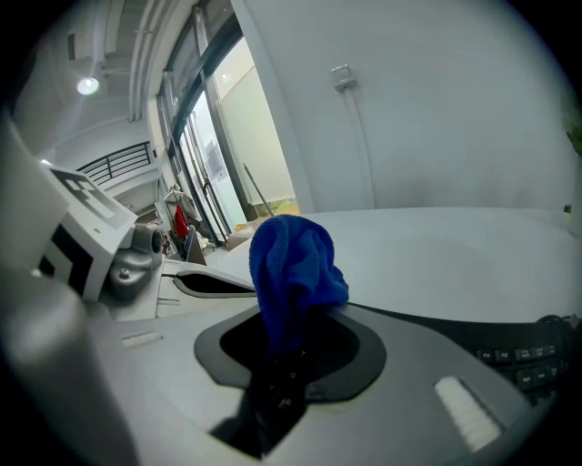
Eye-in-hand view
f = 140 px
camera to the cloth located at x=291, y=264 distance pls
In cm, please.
8.6 centimeters.
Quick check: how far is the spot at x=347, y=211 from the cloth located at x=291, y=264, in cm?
42.9 centimeters.
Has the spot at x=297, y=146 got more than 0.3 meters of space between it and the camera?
Yes.
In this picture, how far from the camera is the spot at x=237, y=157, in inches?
51.8 inches.
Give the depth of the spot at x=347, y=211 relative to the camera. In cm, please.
46.0 centimeters.
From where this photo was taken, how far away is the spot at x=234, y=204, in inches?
67.3 inches.
